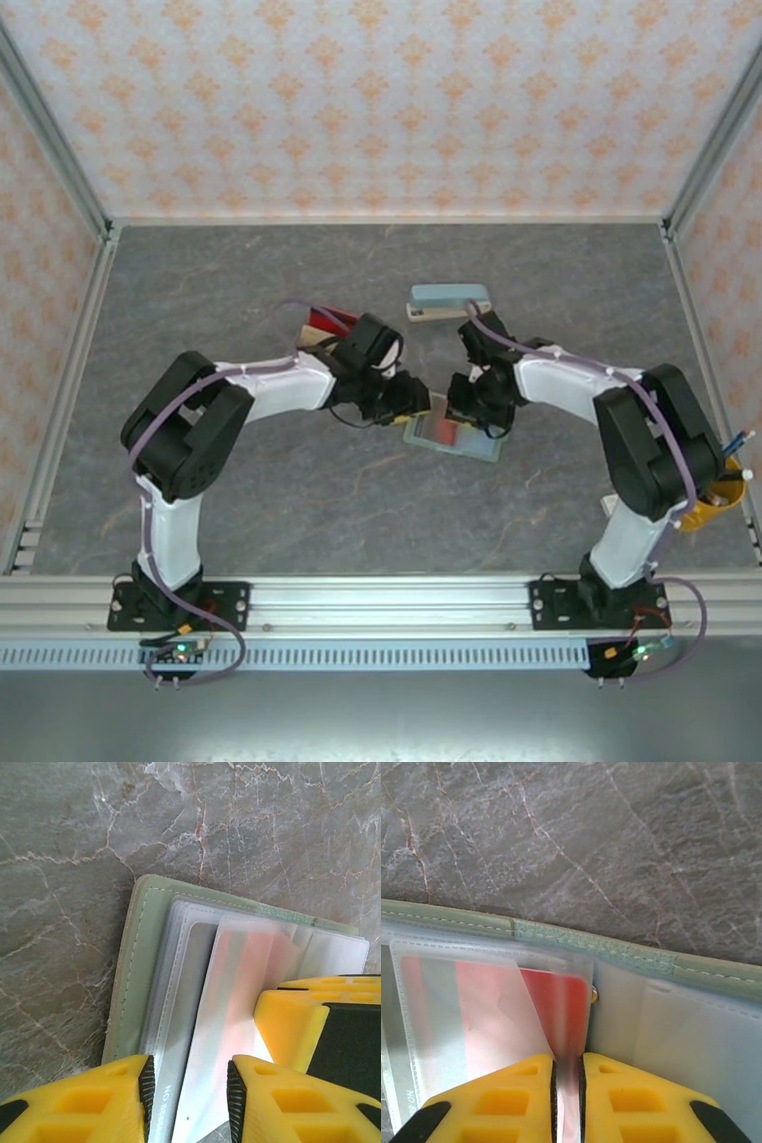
**Determine how far the end effector tips are from the thin leaf at (568,1095). I need it in meters.**
0.009

**Would you say the red card at (558,997) is less than 0.01 m from the gripper's fingertips? (Y/N)**
N.

